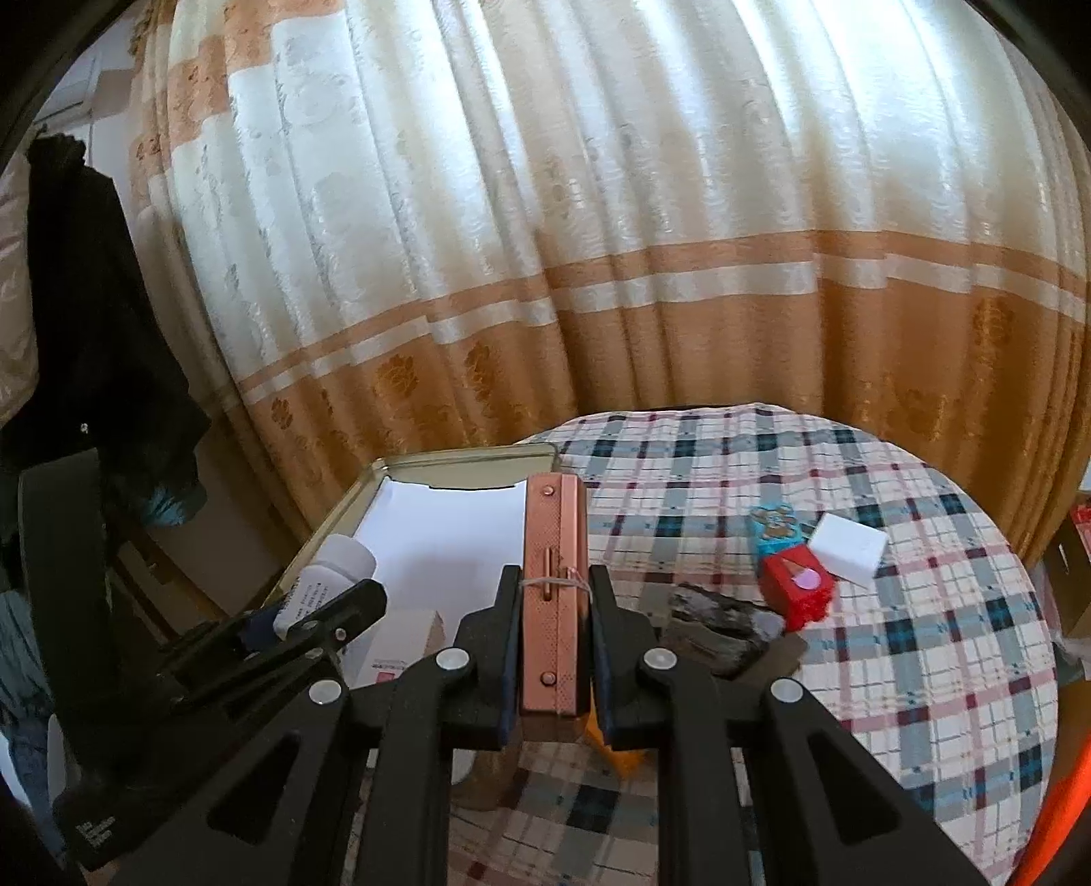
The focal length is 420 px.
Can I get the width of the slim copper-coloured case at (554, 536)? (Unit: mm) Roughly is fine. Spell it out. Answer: sixteen millimetres
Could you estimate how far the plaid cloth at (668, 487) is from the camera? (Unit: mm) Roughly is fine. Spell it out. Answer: three hundred fifty-seven millimetres
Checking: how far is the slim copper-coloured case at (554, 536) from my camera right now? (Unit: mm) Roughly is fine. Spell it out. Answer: one hundred thirteen millimetres
